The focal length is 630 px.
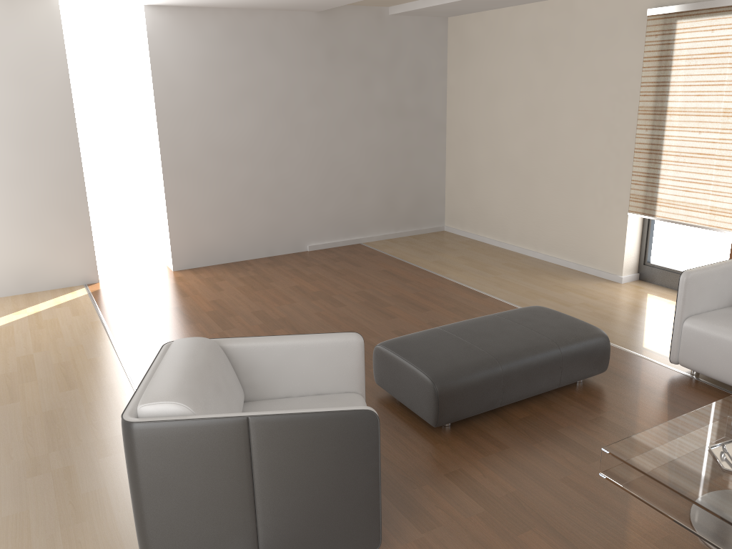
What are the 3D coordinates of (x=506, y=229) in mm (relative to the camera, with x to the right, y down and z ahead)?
(1554, -502, 7015)

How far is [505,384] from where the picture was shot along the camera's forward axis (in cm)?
340

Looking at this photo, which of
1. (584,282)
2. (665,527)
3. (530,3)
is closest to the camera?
(665,527)

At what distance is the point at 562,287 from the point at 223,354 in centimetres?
375

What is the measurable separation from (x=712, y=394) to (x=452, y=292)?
2.37 m

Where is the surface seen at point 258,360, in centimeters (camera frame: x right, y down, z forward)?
(-49, 40, 291)

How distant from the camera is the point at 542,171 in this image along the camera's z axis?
6.41 metres

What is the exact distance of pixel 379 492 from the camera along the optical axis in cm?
234

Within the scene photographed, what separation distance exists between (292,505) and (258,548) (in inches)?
8.9

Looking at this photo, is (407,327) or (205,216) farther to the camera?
(205,216)

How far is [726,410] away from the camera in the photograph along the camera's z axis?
2.90m

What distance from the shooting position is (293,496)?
231 centimetres

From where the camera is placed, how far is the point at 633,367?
4.05m

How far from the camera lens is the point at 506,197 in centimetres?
693

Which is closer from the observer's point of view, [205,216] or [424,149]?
[205,216]

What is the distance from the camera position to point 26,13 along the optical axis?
5315 mm

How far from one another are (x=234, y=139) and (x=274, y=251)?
1.28 metres

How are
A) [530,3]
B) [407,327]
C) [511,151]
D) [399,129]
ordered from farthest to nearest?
1. [399,129]
2. [511,151]
3. [530,3]
4. [407,327]

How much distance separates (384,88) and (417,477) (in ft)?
17.0

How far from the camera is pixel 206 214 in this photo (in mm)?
6474

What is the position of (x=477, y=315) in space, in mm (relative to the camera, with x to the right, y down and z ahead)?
(887, 326, 5025)

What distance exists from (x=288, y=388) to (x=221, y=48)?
433 cm

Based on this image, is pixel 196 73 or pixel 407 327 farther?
pixel 196 73
